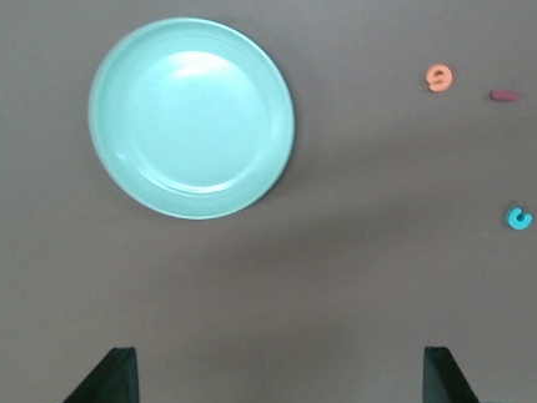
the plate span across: 201 mm
